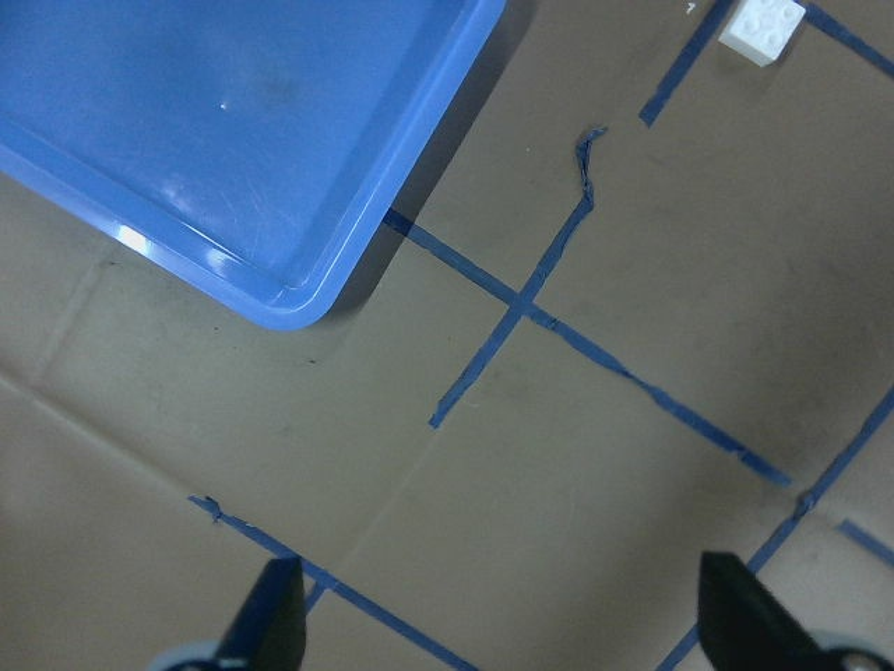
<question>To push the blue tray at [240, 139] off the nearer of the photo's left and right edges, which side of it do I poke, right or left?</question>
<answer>right</answer>
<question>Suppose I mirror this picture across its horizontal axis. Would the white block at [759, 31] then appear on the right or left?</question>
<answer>right</answer>
